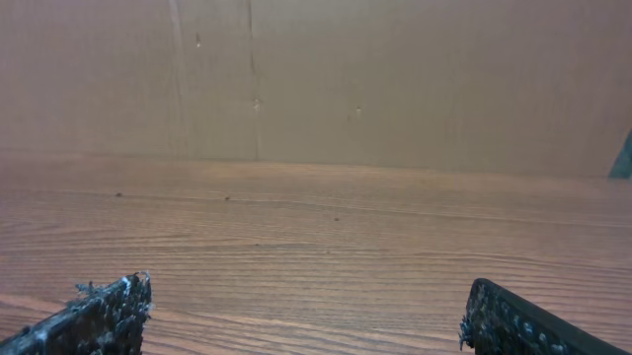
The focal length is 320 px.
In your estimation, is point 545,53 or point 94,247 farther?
point 545,53

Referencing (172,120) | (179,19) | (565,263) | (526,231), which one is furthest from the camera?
(172,120)

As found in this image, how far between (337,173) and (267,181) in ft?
0.43

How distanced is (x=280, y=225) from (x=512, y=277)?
0.29 metres

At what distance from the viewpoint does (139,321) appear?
9.1 centimetres

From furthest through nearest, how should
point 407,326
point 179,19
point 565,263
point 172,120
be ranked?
point 172,120, point 179,19, point 565,263, point 407,326

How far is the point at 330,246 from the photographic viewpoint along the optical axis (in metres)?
0.41

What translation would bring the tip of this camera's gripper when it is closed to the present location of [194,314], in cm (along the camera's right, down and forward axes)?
(-11.6, 10.0, 21.6)

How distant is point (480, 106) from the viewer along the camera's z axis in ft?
1.87

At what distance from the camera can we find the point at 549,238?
1.392 ft

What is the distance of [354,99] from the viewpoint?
0.59 m

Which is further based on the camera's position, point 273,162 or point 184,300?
point 273,162

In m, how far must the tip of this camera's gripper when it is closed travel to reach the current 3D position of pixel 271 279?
0.28

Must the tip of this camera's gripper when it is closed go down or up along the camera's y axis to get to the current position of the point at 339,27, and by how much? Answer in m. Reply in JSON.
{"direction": "up", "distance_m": 0.287}

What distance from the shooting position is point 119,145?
672mm

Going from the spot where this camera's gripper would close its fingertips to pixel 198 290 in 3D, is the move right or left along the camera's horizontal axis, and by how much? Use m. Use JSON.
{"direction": "left", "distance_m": 0.121}

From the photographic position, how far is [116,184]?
55.6 cm

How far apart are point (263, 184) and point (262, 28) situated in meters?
0.27

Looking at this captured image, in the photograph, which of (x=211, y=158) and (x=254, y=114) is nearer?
(x=254, y=114)

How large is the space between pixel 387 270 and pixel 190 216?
0.29 meters

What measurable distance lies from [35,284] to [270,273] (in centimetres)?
25.4

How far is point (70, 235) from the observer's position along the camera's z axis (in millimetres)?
423

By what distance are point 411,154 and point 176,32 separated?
19.20 inches

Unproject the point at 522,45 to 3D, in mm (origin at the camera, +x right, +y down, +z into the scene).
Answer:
(346, -215, 523)

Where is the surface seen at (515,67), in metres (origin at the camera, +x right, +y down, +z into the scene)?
(0.343, -0.184, 0.537)

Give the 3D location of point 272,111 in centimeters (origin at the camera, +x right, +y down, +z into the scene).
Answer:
(-7.9, -12.2, 61.1)

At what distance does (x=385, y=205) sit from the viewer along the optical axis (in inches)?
19.69
